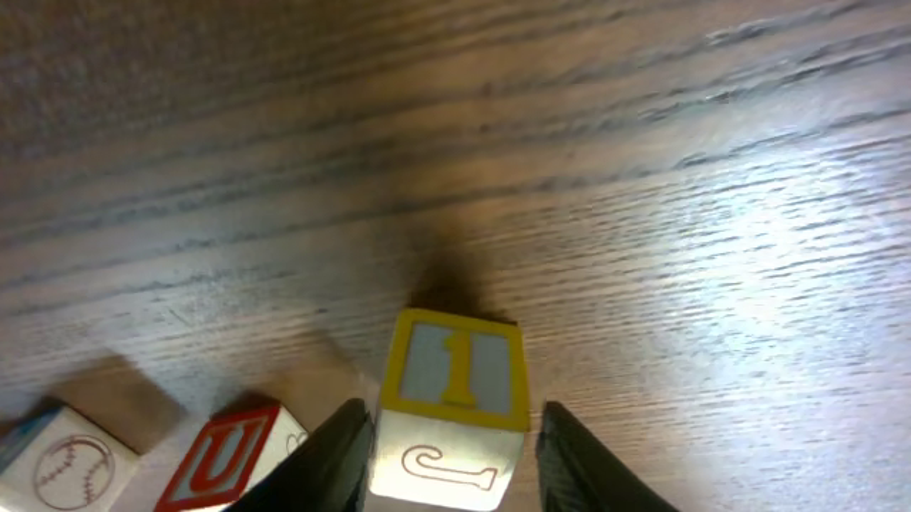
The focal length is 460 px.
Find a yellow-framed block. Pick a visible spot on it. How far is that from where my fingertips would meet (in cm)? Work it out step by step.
Where the fingertips would meet: pixel (450, 423), depth: about 9.5 cm
Yellow-framed block: pixel (507, 421), depth: about 8.8 cm
Ahead = object depth - fingertip depth = 8.8 - 9.5 = -0.7 cm
Right of the fingertips: about 1.1 cm
Down from the fingertips: about -0.3 cm
Total distance = sqrt(ahead^2 + right^2 + down^2) = sqrt((-0.7)^2 + 1.1^2 + (-0.3)^2) = 1.3 cm
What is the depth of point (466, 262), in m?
0.104
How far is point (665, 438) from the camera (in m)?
0.131
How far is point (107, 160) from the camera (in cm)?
9.8
